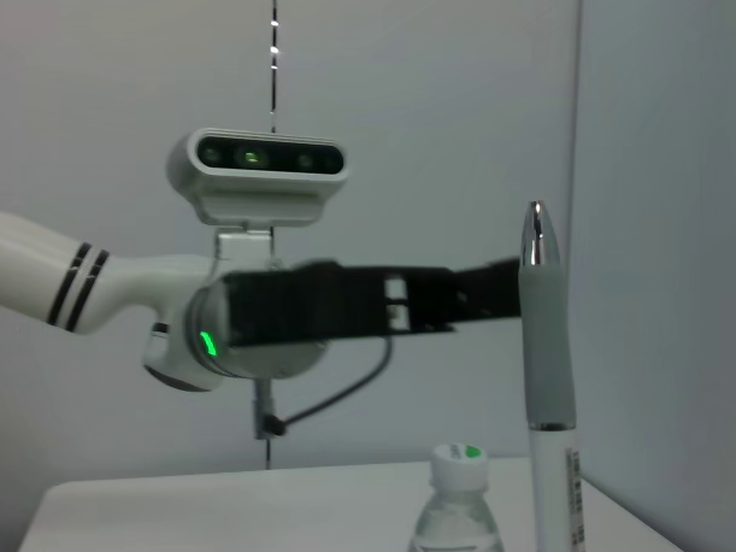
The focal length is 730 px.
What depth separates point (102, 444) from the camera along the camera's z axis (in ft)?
2.689

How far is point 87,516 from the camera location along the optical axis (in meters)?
0.714

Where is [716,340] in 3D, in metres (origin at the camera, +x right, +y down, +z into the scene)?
(0.318, 0.059, 0.669)

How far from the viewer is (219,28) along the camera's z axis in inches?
31.71

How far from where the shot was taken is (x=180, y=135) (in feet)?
2.649

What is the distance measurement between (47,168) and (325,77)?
31.6cm

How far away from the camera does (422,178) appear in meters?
0.872

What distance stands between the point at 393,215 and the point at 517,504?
35.3cm

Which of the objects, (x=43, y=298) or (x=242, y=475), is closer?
(x=43, y=298)

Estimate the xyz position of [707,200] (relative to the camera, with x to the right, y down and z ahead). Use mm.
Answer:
(314, -70, 678)

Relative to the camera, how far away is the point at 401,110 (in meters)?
0.858

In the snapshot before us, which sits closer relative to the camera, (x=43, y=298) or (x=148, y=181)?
(x=43, y=298)

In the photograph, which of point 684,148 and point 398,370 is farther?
point 398,370

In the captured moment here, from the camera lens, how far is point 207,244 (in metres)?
0.821

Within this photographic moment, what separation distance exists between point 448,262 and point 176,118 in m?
0.355

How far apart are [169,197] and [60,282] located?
1.142ft

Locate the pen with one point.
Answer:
(548, 383)

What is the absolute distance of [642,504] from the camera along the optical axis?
2.541 ft
